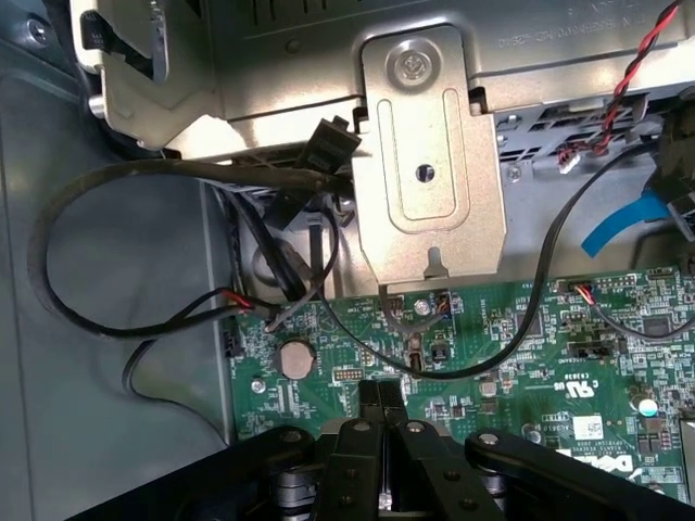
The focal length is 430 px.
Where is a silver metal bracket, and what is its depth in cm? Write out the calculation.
Pixel: (428, 190)
Endpoints: (410, 34), (438, 275)
Size in pixels = sqrt((438 - 410)^2 + (275 - 34)^2) = 243 px
Real size: about 8.3 cm
Distance = focal length * real size / size in pixels = 430 * 8.3 / 243 = 14.7 cm
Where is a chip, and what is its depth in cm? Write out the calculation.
Pixel: (657, 326)
Endpoints: (643, 325), (670, 325)
Size in pixels = 670 - 643 = 27 px
Real size: about 1.2 cm
Distance = focal length * real size / size in pixels = 430 * 1.2 / 27 = 19.1 cm
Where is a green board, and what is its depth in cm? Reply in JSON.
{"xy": [570, 395], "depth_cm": 21.1}
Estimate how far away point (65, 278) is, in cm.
14.3
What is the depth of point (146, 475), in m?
0.17
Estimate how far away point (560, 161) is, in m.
0.21
